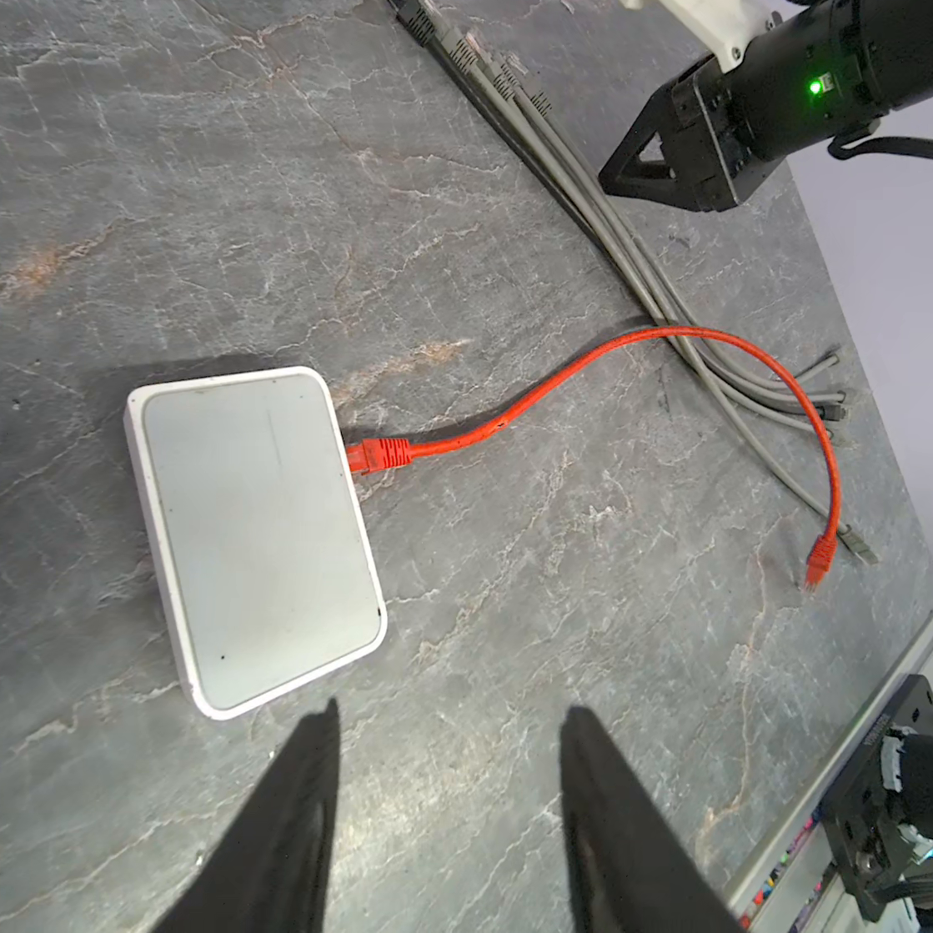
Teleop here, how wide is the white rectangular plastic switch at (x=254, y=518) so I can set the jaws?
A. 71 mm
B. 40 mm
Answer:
A
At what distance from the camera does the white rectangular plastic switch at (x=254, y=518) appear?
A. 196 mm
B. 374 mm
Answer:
A
